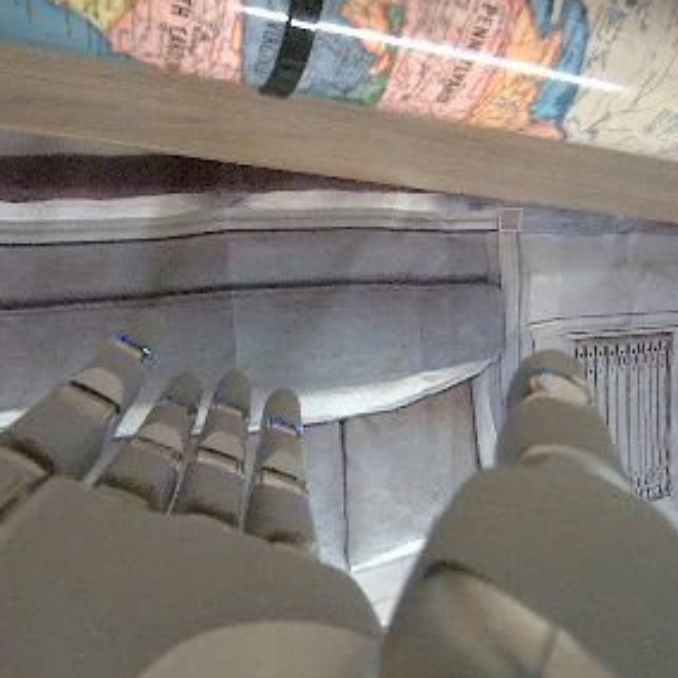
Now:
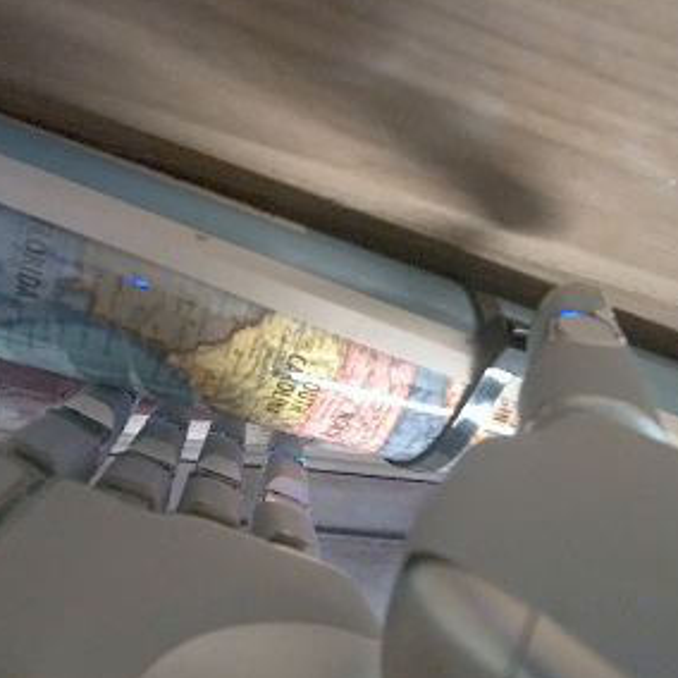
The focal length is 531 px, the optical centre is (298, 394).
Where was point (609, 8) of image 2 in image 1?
out of view
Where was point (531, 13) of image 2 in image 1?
out of view
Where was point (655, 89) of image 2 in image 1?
out of view
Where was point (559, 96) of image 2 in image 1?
out of view
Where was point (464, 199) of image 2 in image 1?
out of view
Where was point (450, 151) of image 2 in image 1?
out of view
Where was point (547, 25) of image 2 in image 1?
out of view
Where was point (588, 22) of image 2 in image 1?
out of view
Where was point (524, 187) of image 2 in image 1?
out of view
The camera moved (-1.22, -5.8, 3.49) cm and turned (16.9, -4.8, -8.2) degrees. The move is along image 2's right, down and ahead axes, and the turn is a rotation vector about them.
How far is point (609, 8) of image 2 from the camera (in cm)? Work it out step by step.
Match in image 1: out of view, so can't triangulate
Depth ≈ 8.3 cm
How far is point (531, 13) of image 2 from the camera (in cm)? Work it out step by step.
Match in image 1: out of view, so can't triangulate
Depth ≈ 8.6 cm
